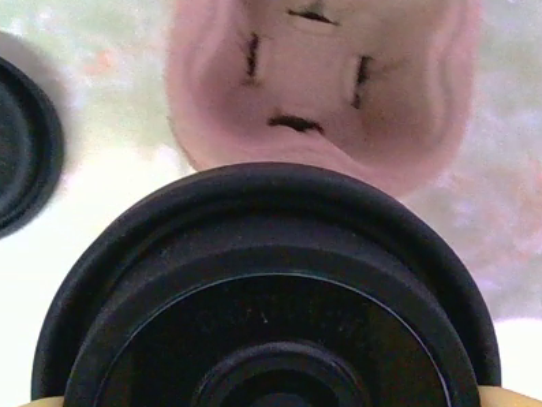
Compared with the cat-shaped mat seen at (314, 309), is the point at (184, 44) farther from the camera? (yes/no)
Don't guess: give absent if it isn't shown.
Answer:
absent
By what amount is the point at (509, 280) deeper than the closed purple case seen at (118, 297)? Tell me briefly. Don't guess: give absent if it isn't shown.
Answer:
absent
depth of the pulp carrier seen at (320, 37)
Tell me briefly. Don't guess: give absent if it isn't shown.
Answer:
Around 220 millimeters.
